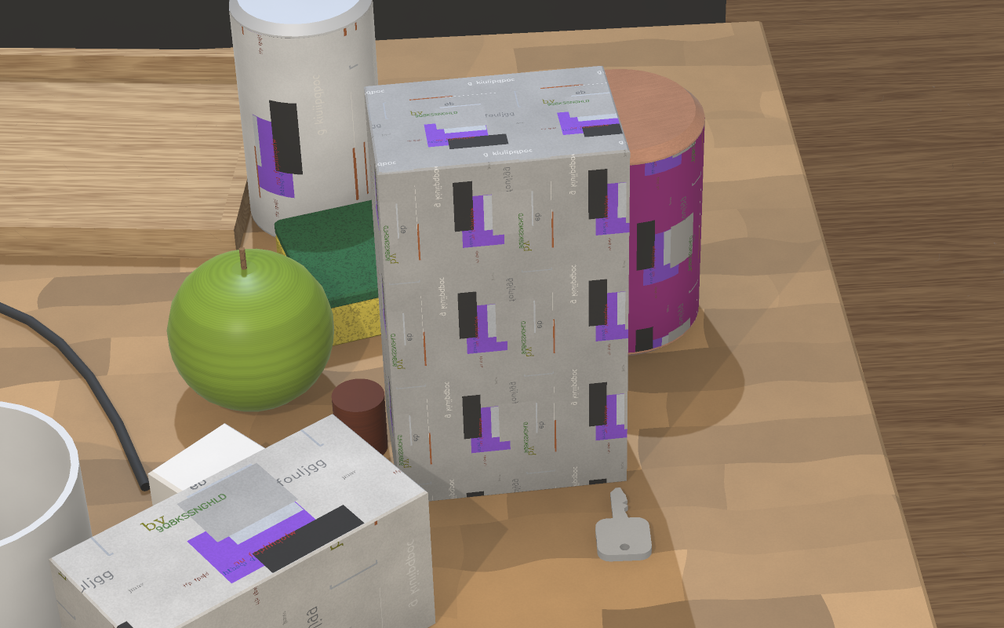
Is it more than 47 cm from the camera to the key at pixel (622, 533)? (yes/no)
Yes
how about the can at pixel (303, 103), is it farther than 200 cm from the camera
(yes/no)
No
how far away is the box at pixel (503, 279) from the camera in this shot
I'd estimate 91.3 cm.
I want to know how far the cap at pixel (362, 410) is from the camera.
Somewhere near 98.2 cm.
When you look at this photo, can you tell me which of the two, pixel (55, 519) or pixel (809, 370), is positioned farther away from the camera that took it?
Probably pixel (809, 370).
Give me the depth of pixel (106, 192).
116.3 cm, roughly.
